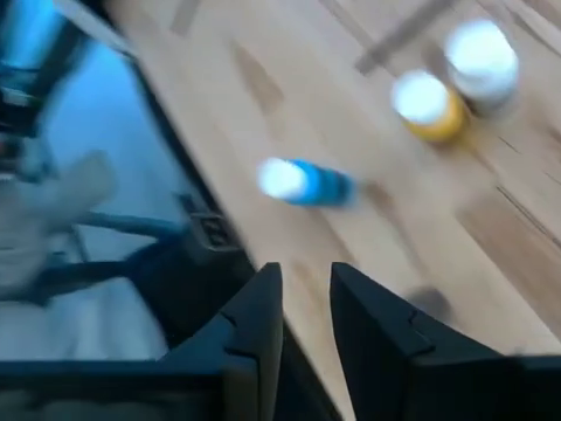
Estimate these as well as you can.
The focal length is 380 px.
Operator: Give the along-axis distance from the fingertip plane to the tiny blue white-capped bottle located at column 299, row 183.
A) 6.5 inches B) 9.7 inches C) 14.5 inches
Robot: A
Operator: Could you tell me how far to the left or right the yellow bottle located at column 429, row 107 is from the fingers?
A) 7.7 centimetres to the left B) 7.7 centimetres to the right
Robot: B
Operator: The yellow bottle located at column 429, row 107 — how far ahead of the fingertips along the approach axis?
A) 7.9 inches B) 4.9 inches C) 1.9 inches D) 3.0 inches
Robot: B
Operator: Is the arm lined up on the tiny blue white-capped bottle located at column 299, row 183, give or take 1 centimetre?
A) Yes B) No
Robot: B
